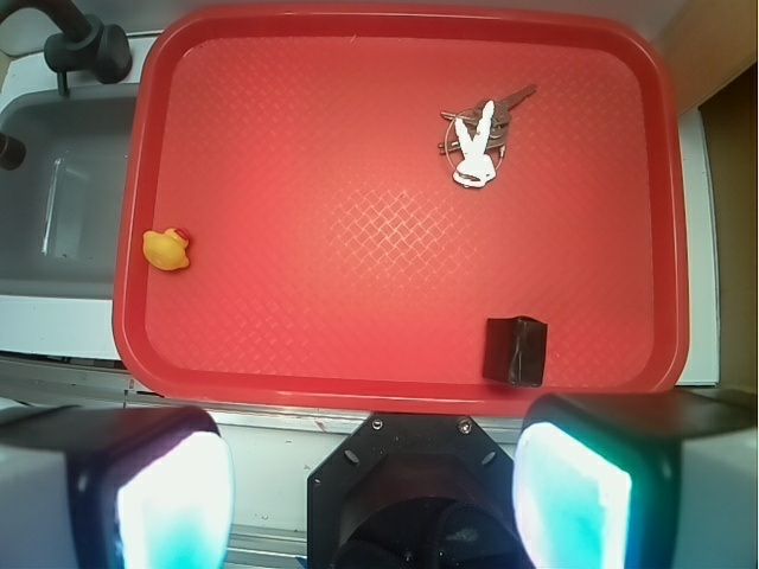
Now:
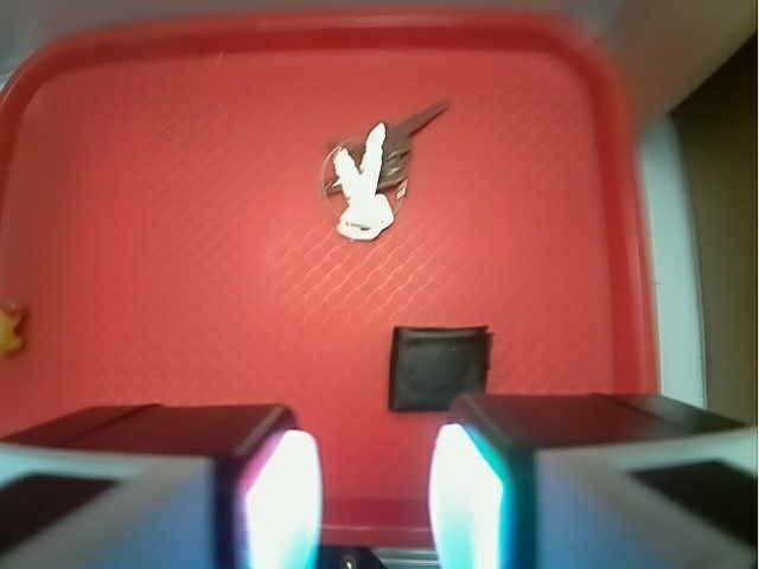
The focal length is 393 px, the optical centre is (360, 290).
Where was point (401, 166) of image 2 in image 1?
[501, 134]
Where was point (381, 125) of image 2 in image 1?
[490, 100]
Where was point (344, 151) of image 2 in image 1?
[459, 119]
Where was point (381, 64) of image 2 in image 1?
[483, 53]
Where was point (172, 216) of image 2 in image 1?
[319, 164]
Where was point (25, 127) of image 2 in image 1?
[179, 83]
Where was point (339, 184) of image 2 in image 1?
[458, 143]
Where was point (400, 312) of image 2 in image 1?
[498, 246]
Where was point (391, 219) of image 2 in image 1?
[494, 174]
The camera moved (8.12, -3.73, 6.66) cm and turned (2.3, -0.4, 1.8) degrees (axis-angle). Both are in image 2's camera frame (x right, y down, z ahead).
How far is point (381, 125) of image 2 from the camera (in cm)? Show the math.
Match in image 1: (490, 100)
Lens distortion: small
Corrected for the turn = (490, 100) rotated by (-2.3, 0.4, -1.8) degrees = (485, 115)
Shift in x = 485 - 381 = 104 px
Pixels from centre = 485 - 360 = 125 px
Depth = (focal length * move right - pixels from centre * move ahead) / shift = (393 * 8.12 - 125 * 6.66) / 104 = (3191.16 - 832.5) / 104 = 2358.66 / 104 = 22.7 cm
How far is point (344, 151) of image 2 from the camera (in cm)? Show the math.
Match in image 1: (459, 119)
Lens distortion: small
Corrected for the turn = (459, 119) rotated by (-2.3, 0.4, -1.8) degrees = (455, 134)
Shift in x = 455 - 344 = 111 px
Pixels from centre = 455 - 360 = 95 px
Depth = (focal length * move right - pixels from centre * move ahead) / shift = (393 * 8.12 - 95 * 6.66) / 111 = (3191.16 - 632.7) / 111 = 2558.46 / 111 = 23.0 cm
